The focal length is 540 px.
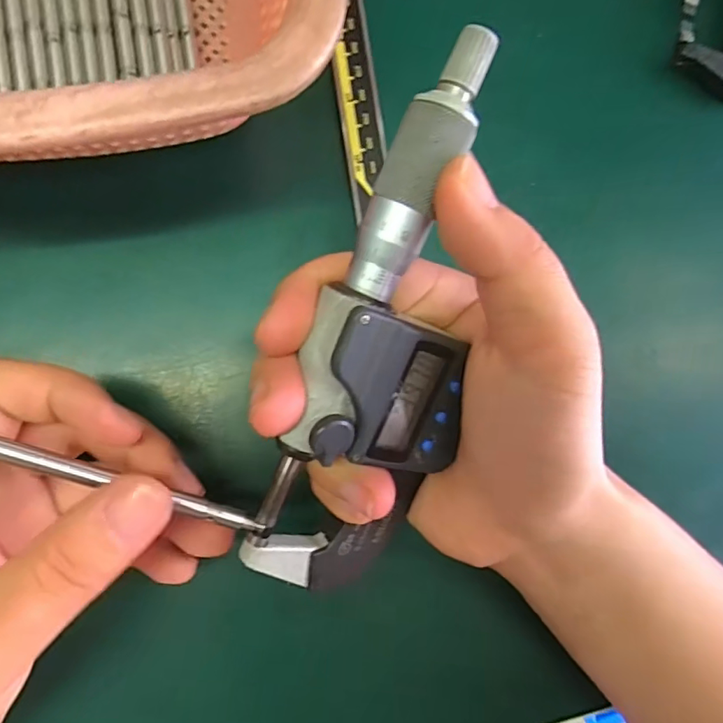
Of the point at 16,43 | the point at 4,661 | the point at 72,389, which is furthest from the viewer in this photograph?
the point at 16,43

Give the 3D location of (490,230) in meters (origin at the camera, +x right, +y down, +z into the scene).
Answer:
(0.030, -0.030, 0.124)

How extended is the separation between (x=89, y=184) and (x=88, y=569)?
5.45 inches

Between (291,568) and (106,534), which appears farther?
(291,568)

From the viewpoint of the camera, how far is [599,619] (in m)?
0.165

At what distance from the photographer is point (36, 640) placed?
0.124 meters

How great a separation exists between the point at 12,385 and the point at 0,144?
61mm

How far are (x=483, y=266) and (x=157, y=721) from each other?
211 millimetres

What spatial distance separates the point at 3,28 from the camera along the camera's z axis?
0.189 metres

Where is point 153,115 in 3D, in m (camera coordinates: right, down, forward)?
(-0.053, -0.063, 0.136)

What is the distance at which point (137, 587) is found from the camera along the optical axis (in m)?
0.212

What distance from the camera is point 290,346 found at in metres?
0.138

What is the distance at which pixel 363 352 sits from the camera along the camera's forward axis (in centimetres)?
13.2

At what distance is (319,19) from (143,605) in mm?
215

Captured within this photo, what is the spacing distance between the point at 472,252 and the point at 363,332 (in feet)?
0.106

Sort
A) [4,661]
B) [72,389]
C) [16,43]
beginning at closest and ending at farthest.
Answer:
[4,661], [72,389], [16,43]

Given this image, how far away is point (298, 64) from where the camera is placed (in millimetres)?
144

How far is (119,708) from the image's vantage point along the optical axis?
0.206 m

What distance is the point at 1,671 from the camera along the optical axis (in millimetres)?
121

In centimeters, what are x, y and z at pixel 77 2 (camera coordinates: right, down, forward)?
(-10.2, -12.9, 19.3)

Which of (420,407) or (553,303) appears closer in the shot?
(553,303)

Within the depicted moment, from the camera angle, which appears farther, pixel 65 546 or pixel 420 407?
pixel 420 407
